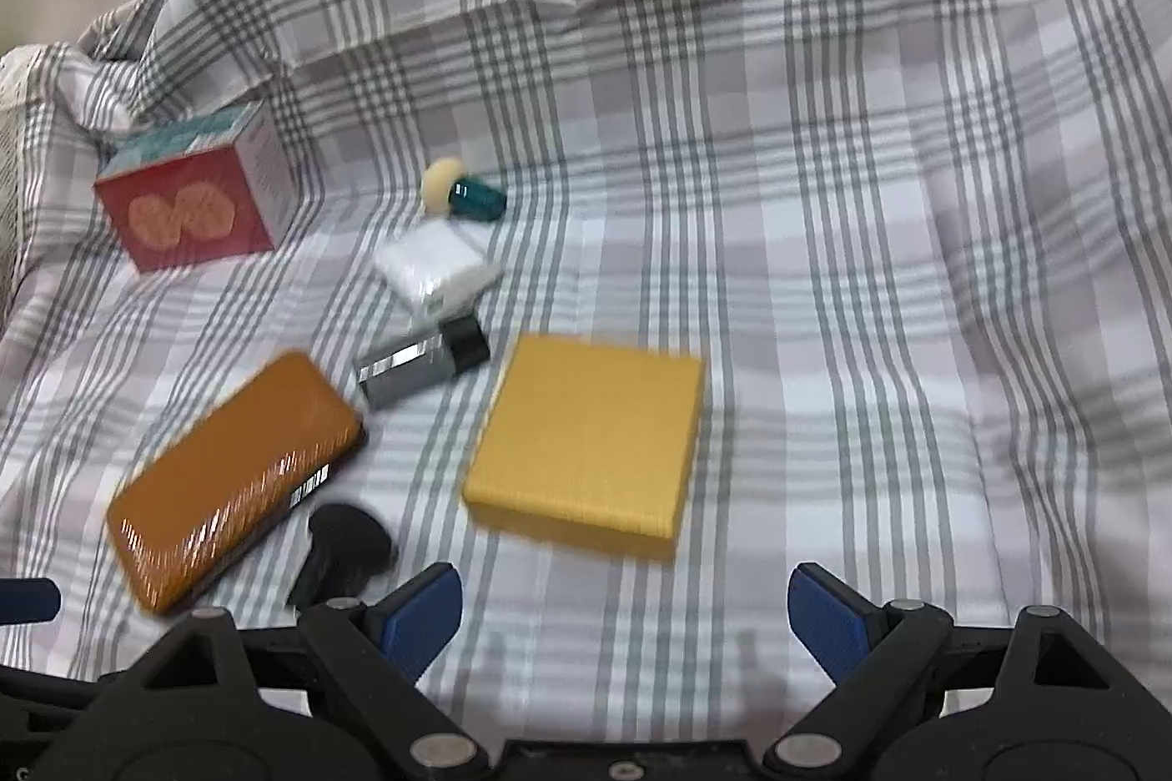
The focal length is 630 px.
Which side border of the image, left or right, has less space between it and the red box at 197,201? left
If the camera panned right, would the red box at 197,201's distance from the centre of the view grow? yes
